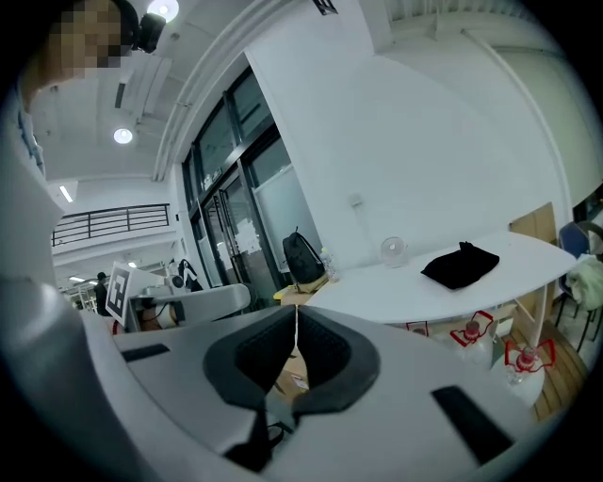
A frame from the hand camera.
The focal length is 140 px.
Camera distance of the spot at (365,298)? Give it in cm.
Roughly 58.0 centimeters.

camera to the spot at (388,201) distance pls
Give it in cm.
Roughly 88.0 centimeters from the viewpoint.

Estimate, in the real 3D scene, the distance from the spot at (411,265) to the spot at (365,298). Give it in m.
They're about 0.367 meters apart.

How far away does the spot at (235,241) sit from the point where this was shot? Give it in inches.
95.6 inches, roughly.

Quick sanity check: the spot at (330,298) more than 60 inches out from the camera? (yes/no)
No.

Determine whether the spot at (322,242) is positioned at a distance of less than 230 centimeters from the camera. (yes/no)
Yes.

